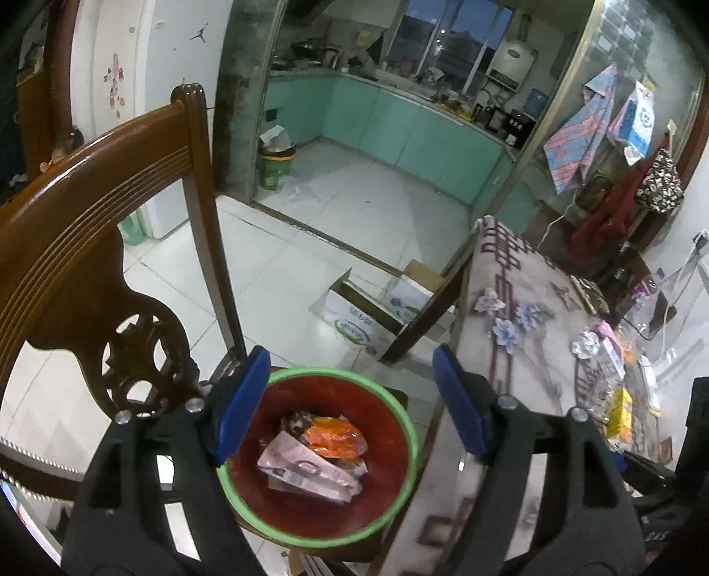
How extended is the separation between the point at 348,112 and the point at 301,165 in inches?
30.91

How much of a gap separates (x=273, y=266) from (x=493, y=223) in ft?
3.348

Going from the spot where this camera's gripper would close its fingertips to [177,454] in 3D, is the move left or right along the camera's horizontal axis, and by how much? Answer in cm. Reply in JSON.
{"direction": "left", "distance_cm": 4.6}

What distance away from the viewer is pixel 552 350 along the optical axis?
1.275 ft

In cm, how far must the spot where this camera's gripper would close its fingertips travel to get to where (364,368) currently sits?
100.9

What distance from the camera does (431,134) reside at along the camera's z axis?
2137mm

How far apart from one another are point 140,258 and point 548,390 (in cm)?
161.8

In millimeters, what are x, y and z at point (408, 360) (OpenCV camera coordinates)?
(247, 368, 1159)

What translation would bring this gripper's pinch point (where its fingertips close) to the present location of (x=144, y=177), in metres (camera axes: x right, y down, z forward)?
(-0.199, -0.131, 0.060)

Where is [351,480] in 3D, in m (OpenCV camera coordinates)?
(-0.002, 0.309, 0.332)

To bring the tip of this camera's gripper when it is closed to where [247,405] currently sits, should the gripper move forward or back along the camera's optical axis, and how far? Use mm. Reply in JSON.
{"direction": "back", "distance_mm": 46}

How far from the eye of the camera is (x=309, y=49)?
1705 millimetres

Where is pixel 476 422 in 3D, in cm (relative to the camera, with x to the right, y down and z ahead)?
(3.8, 4.4, 6.9)

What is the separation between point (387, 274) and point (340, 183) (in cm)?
93.0

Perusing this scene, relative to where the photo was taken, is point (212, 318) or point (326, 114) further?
point (326, 114)

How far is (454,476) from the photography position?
0.727 ft

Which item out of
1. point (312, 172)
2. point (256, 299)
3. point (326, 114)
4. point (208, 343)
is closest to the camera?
point (208, 343)

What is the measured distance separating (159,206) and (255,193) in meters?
0.671

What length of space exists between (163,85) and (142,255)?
84.5 cm

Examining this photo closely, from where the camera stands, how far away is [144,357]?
9.29 inches

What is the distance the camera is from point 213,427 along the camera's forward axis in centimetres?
6.5

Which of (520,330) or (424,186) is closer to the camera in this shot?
(520,330)

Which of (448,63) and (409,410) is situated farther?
(448,63)

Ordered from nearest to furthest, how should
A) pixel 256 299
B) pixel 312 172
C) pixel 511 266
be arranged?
1. pixel 511 266
2. pixel 256 299
3. pixel 312 172

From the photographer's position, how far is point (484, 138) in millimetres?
1966

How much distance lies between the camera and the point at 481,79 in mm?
2008

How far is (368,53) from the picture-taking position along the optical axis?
2.180m
